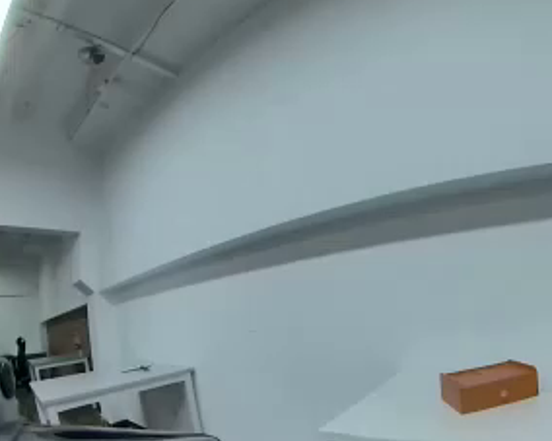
Determine whether pixel 164,70 is positioned farther from the camera than pixel 440,340. (Y/N)
Y
does pixel 195,356 sit closer to the lens than pixel 166,340 does
(Y/N)
Y
What's the distance from my viewpoint to pixel 475,373?
about 0.61 m
Identify whichever of pixel 261,305 and pixel 168,100 lies farther from the camera.
pixel 168,100
